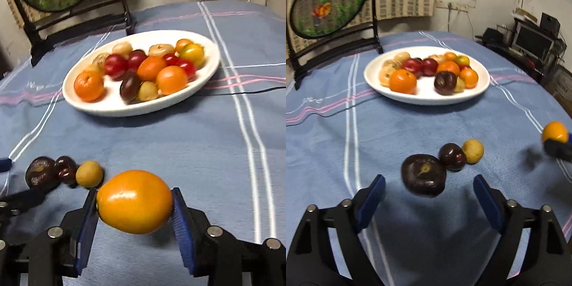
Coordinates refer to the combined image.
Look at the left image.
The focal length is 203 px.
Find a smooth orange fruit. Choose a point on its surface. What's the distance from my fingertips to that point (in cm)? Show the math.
Where the fingertips would meet: at (137, 198), depth ~ 12.9 cm
Smooth orange fruit: at (135, 201), depth ~ 10.0 cm
Ahead = object depth - fingertip depth = 10.0 - 12.9 = -2.9 cm
Right of the fingertips ~ -0.2 cm
Down from the fingertips ~ -0.7 cm
Straight-line distance = sqrt(ahead**2 + right**2 + down**2) = sqrt((-2.9)**2 + (-0.2)**2 + (-0.7)**2) = 3.0 cm
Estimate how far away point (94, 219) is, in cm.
10.1
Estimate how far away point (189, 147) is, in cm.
20.0
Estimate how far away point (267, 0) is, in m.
0.743
